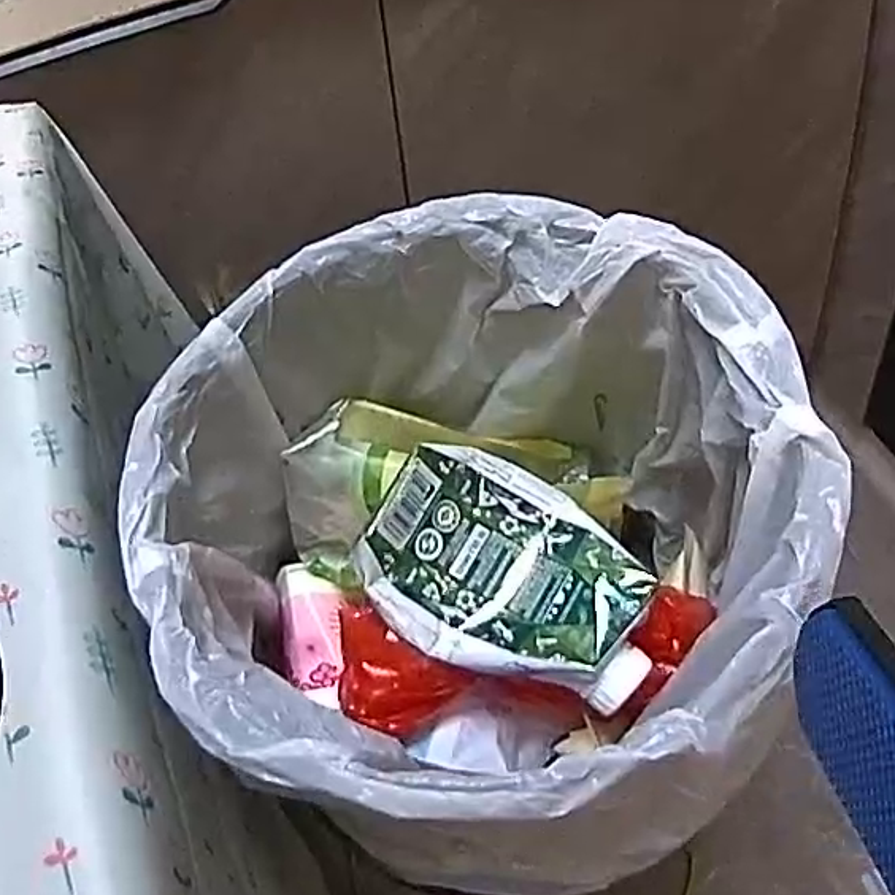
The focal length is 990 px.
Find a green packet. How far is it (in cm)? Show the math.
Pixel: (475, 556)
Opposite edges: (380, 506), (647, 661)
Span in pixels = sqrt((647 - 380)**2 + (661 - 506)**2) = 309 px
Actual span ~ 11.8 cm
Depth = focal length * actual span / span in pixels = 990 * 11.8 / 309 = 37.8 cm
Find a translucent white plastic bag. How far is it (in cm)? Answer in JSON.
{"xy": [484, 313], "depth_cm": 44.3}
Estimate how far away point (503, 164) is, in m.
0.82
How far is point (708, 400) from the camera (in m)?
0.39
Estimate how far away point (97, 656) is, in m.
0.29
